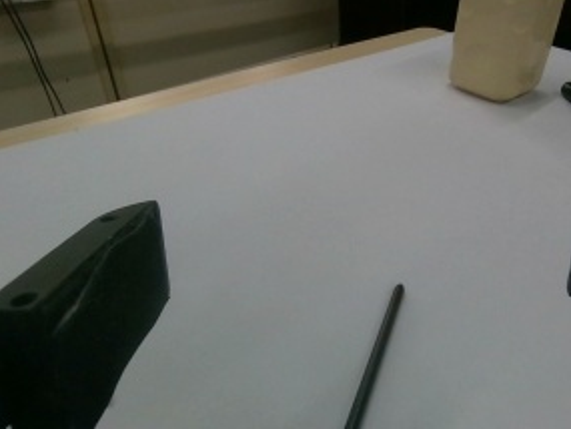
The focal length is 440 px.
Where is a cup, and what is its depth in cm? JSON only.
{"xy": [511, 5], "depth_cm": 39.5}
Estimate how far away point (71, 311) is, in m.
0.063
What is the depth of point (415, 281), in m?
0.251
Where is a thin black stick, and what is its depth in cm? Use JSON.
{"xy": [363, 391], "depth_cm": 19.3}
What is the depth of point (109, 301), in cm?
7.1
